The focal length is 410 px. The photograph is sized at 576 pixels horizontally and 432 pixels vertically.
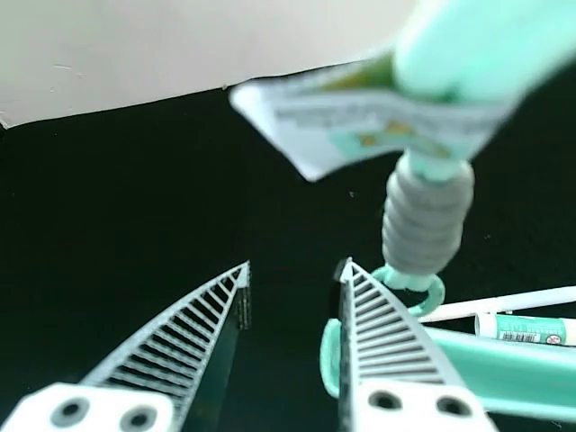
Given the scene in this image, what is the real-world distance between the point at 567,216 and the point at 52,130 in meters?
0.673

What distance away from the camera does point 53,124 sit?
62.9 centimetres

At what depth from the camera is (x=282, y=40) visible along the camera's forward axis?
531 millimetres

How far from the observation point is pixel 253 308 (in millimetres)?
386

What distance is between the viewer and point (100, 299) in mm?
438

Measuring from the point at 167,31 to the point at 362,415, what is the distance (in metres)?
0.526

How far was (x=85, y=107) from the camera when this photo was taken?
1.948 feet

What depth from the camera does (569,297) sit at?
334 mm

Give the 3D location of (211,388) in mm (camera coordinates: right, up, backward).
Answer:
(-18, -41, -97)

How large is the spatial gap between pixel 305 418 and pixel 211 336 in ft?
0.850

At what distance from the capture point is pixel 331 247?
0.400 m

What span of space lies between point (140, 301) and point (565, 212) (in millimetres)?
413

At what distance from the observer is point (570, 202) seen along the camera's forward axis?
1.194 feet

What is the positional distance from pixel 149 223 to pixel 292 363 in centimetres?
23.9

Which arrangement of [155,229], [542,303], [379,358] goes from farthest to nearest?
[155,229] > [542,303] > [379,358]

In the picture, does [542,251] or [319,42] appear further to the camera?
[319,42]

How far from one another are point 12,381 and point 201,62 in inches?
16.90

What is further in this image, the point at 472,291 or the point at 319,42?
the point at 319,42

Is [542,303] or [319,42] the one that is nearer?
[542,303]

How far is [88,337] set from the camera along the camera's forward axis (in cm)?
41.5

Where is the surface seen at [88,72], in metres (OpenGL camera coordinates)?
(-0.263, 0.192, -0.538)

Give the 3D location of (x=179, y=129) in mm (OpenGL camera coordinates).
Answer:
(-148, 121, -554)

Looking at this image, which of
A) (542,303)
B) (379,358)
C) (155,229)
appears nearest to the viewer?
(379,358)
